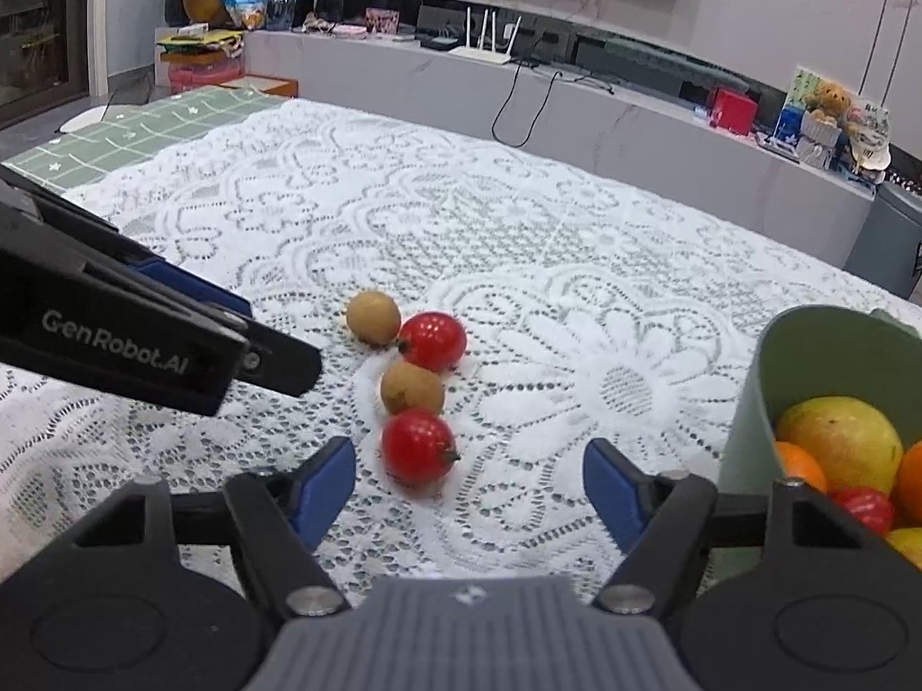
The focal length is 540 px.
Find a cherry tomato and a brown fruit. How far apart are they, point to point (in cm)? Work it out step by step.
Cherry tomato: pixel (418, 450), depth ≈ 19.1 cm
Brown fruit: pixel (407, 386), depth ≈ 21.6 cm
Difference in the image plane ≈ 2.2 cm
Depth difference = 21.6 − 19.1 = 2.5 cm
Total distance = √(difference in the image plane² + depth difference²) = √(2.2² + 2.5²) = 3.3 cm
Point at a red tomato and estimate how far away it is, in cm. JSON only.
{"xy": [869, 505], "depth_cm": 15.3}
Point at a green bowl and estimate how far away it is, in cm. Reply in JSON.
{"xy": [817, 351], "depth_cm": 21.0}
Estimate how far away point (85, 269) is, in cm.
8.3
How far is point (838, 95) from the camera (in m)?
1.33
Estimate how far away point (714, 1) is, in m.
1.42
